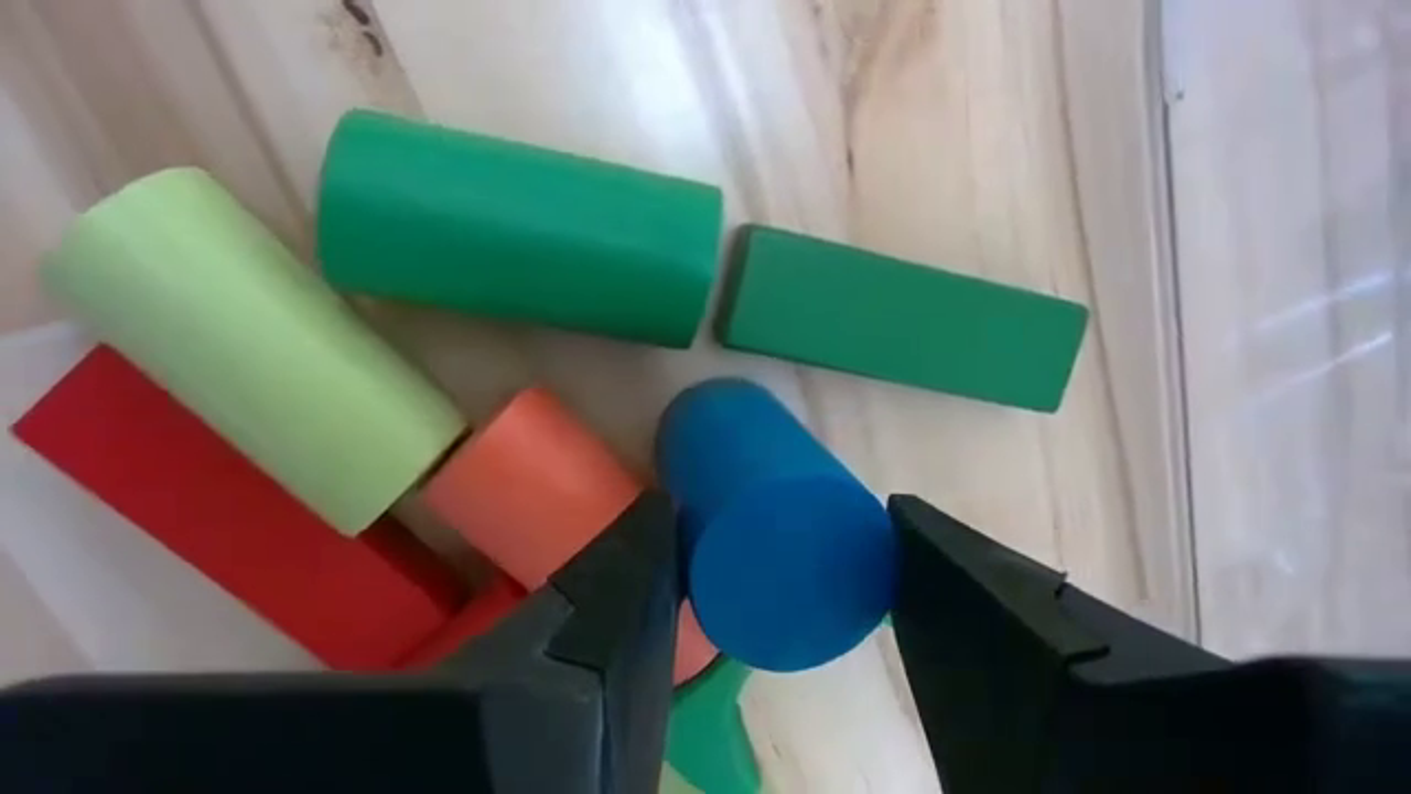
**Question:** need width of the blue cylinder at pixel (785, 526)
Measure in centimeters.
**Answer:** The real width of the blue cylinder at pixel (785, 526) is roughly 2.6 cm.

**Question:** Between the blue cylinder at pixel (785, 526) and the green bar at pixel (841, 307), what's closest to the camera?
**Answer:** Of the blue cylinder at pixel (785, 526) and the green bar at pixel (841, 307), the shallower in depth is the blue cylinder.

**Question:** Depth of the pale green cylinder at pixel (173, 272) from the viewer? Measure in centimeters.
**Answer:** The camera sees the pale green cylinder at pixel (173, 272) at a depth of 10.5 cm.

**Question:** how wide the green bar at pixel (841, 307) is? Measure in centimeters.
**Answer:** A grasp on the green bar at pixel (841, 307) requires a jaw opening of about 2.3 cm.

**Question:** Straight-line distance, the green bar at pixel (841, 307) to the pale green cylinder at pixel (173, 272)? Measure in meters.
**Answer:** Measured point to point, the green bar at pixel (841, 307) and the pale green cylinder at pixel (173, 272) are 0.110 m apart.

